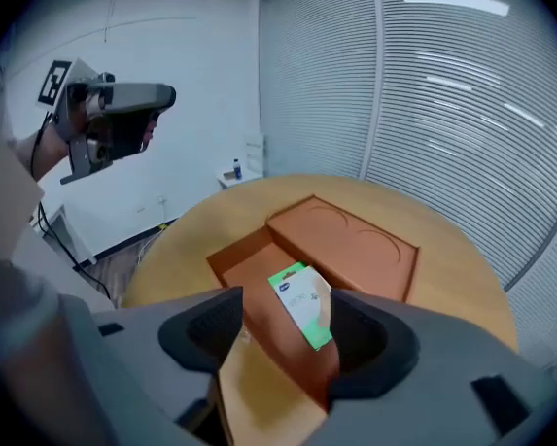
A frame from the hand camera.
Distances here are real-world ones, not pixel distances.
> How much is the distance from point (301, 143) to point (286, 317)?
~117 centimetres
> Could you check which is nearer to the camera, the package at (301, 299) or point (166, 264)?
The package at (301, 299)
